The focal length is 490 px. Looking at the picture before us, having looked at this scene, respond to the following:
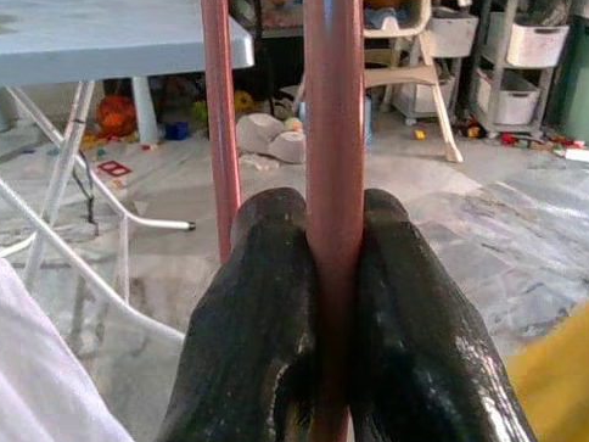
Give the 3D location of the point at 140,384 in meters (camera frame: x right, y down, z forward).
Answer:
(-0.324, 0.342, 1.058)

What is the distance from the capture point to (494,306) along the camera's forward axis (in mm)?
1267

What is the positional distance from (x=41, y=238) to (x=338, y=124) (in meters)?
1.020

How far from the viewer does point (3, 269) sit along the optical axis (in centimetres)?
32.7

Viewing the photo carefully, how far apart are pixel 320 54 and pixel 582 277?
1.535 m

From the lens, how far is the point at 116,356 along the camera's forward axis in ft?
3.685

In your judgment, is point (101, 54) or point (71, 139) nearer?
point (101, 54)

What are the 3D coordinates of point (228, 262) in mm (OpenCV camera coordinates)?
(-9, 6, 71)

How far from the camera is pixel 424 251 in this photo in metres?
0.074

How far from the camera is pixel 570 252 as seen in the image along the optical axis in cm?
146.6

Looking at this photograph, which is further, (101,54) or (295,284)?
(101,54)

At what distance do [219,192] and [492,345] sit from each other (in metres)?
0.073

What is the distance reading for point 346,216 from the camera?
0.229ft

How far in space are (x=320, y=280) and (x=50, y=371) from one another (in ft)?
1.105

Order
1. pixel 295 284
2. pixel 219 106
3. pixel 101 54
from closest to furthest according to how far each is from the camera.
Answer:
pixel 295 284 → pixel 219 106 → pixel 101 54

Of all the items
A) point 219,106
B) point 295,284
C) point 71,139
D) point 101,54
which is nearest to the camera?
point 295,284

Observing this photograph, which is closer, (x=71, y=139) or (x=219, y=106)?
(x=219, y=106)

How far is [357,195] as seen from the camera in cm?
7.0

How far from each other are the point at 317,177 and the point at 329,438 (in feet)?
0.129

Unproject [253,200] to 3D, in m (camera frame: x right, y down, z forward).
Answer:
(-0.007, -0.004, 0.090)

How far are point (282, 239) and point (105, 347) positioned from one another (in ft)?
3.899

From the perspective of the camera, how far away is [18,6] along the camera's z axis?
0.905m

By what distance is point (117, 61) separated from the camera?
65.8cm
